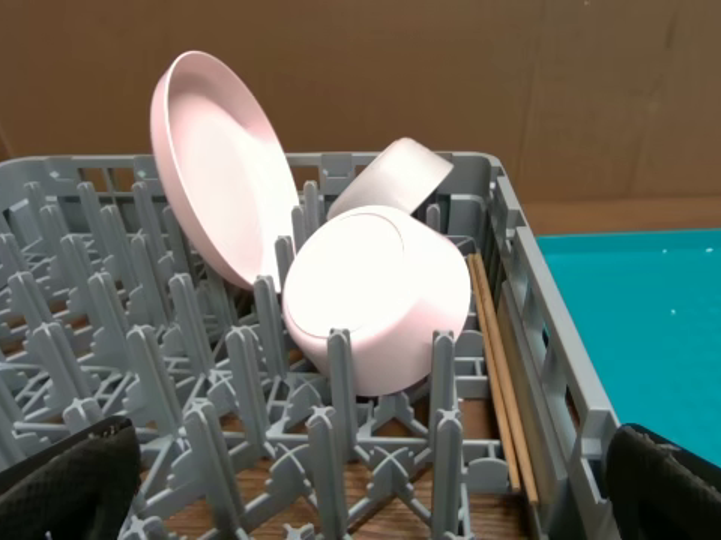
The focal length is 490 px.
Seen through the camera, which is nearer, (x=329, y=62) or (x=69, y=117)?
(x=329, y=62)

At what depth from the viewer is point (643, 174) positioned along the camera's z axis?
593 mm

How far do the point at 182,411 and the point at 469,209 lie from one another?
302mm

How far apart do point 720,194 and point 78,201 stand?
754mm

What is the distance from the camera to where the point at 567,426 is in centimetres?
20.9

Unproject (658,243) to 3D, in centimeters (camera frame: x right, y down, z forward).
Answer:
(29.7, -2.6, 47.3)

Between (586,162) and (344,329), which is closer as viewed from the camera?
(344,329)

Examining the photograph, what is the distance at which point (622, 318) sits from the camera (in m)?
0.38

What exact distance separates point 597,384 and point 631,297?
0.831 feet

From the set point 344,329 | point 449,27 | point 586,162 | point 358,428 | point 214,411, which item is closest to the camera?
point 214,411

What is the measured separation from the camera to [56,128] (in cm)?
61.8

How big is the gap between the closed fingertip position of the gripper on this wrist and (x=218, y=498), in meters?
0.16

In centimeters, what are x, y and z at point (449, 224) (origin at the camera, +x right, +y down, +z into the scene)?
(8.7, -4.4, 47.3)

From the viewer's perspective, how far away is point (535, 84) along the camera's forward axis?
54.0cm

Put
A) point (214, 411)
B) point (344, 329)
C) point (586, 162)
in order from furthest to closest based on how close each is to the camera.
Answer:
point (586, 162), point (344, 329), point (214, 411)

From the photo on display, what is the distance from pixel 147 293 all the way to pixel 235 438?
0.516 ft

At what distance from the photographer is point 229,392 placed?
0.30 metres

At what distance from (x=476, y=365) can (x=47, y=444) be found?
0.26 meters

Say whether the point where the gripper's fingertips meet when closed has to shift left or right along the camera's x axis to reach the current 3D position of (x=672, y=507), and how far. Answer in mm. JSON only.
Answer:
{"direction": "right", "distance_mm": 47}

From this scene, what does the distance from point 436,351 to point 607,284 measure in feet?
0.85

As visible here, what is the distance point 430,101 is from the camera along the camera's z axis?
0.56m

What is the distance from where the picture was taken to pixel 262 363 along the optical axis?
0.34 m

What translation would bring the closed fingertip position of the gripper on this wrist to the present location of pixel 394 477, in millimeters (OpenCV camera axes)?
(16, 74, 157)

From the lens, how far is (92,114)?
599 mm

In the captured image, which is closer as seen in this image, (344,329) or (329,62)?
(344,329)

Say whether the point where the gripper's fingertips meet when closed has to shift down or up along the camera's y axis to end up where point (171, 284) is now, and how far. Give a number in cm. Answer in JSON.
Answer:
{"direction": "up", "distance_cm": 2.5}

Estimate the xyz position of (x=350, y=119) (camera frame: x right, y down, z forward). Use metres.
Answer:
(-0.011, -0.176, 0.570)
